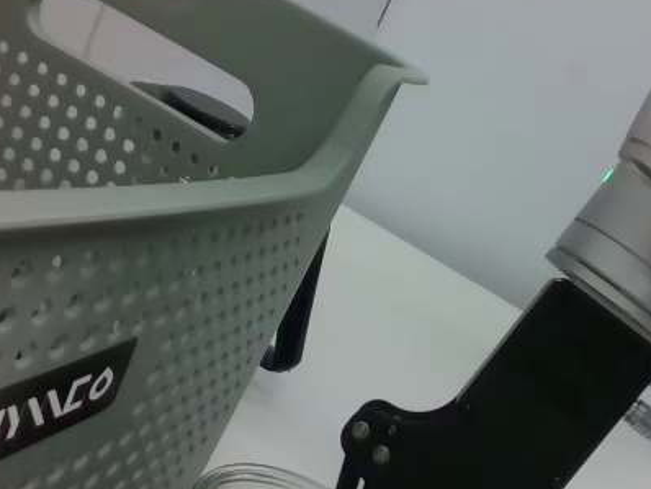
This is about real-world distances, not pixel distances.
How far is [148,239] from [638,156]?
0.455 ft

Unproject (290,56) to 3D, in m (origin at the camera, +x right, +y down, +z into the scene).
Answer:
(-0.013, -0.073, 0.390)

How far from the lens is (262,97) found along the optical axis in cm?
39.6

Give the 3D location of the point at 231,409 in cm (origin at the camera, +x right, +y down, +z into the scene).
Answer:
(-3.5, 6.1, 36.7)

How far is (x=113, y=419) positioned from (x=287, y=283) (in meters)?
0.10

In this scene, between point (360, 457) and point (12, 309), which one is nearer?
point (12, 309)

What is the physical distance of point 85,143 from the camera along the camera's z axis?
429 millimetres

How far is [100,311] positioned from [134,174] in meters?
0.21

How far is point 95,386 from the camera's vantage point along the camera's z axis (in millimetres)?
240

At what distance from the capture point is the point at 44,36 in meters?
0.43

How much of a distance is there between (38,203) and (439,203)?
0.77m

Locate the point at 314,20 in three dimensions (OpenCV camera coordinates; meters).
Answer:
(-0.004, -0.085, 0.384)

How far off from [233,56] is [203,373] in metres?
0.15

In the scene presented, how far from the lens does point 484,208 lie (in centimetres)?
91.2

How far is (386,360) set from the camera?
24.59 inches

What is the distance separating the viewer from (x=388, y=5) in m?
0.91

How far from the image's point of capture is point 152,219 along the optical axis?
208 mm

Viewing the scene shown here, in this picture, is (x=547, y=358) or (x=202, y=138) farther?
(x=202, y=138)

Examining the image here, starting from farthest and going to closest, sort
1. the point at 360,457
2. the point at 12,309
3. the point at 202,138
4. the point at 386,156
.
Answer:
the point at 386,156 > the point at 202,138 > the point at 360,457 > the point at 12,309

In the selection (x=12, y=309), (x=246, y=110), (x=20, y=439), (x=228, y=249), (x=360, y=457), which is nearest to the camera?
(x=12, y=309)

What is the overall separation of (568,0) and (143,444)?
678mm

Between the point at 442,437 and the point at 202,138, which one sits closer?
the point at 442,437

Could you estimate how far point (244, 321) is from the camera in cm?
31.8
